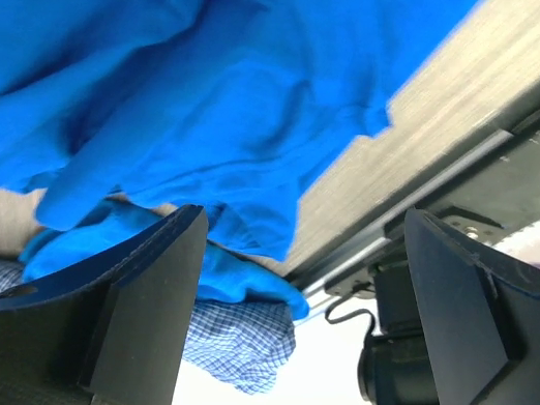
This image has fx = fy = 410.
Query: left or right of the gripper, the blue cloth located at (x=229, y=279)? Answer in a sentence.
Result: In this image, the blue cloth located at (x=229, y=279) sits on the gripper's left.
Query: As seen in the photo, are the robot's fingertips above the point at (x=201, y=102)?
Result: No.
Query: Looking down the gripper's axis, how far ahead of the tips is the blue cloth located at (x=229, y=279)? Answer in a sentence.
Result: The approach depth from the fingertips to the blue cloth located at (x=229, y=279) is about 0.071 m.
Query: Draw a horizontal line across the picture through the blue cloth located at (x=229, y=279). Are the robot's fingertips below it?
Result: No.
